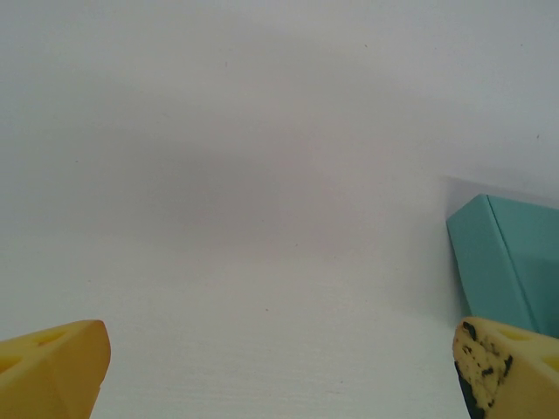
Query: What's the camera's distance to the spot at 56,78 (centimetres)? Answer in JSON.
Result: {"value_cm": 23.3}
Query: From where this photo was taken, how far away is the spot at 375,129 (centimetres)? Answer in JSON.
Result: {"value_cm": 28.4}
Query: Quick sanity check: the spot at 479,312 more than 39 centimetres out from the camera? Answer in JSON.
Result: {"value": false}
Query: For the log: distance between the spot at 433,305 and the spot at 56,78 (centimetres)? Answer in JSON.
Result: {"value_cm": 31.3}
